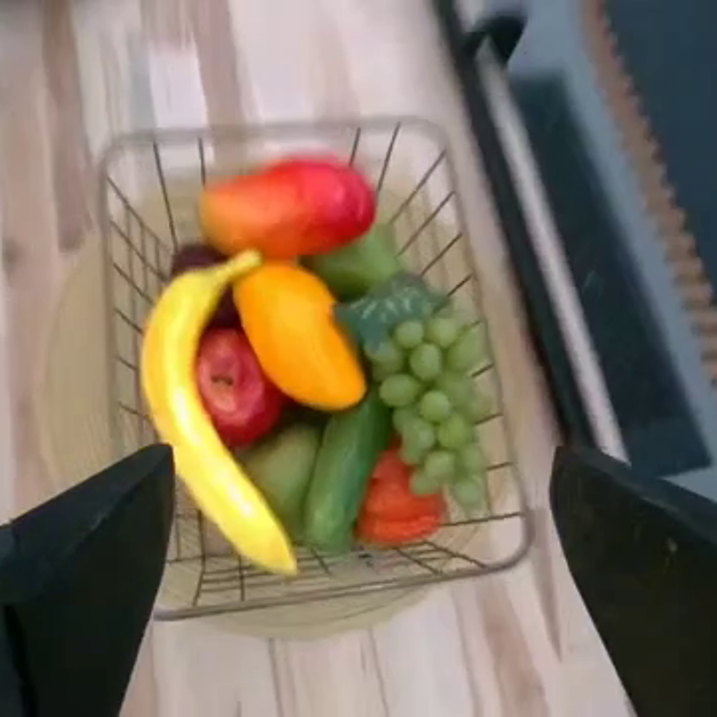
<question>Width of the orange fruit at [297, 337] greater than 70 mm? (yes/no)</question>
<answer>No.</answer>
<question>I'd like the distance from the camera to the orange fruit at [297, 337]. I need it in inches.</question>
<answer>Around 14.2 in.</answer>
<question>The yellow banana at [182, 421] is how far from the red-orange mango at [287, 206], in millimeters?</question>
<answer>Somewhere around 142 mm.</answer>
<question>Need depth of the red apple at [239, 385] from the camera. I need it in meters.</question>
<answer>0.392 m, roughly.</answer>
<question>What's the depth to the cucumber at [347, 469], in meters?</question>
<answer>0.366 m from the camera.</answer>
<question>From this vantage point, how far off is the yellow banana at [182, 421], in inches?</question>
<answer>14.1 in, roughly.</answer>
